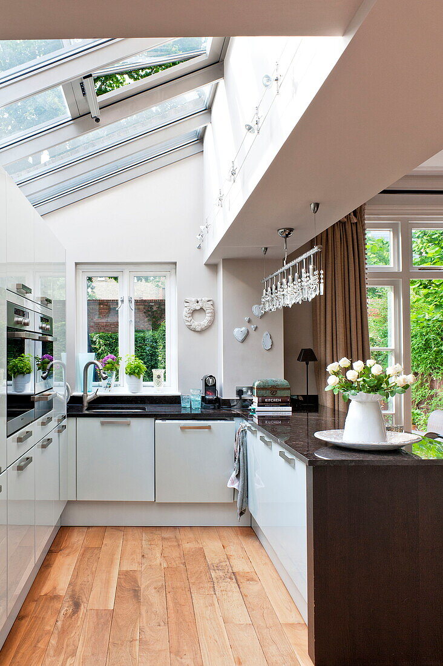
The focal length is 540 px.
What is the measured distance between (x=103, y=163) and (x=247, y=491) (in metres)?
2.69

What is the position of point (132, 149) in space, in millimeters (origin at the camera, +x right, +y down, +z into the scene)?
(-689, -1413, 4160)

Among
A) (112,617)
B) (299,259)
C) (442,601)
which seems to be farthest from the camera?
(299,259)

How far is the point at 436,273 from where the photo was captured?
5.09 m

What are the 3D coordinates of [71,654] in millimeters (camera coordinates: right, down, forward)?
(-628, 1346, 2260)

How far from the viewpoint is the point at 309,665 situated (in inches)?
85.0

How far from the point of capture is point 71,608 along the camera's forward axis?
8.77ft

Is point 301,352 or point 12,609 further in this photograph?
point 301,352

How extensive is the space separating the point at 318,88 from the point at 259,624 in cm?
228

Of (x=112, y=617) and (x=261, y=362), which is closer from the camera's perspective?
(x=112, y=617)

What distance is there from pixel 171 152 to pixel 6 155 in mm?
1686

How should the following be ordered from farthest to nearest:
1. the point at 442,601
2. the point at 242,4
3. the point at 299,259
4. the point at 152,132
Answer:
the point at 152,132 > the point at 299,259 > the point at 442,601 > the point at 242,4

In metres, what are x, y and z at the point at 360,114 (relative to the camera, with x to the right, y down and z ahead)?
(0.46, -0.73, 1.79)

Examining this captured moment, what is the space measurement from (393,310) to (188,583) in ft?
10.6

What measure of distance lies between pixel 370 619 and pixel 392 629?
0.10m

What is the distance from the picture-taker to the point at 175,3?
139 centimetres

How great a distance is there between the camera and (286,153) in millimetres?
2145

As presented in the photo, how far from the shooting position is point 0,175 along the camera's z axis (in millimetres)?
2209

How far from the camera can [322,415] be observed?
3795 mm

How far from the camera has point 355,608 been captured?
2.14 meters

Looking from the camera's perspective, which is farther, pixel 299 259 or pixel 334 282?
pixel 334 282

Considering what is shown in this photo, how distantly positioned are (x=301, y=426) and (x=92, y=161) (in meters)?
2.55

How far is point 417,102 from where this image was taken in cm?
170
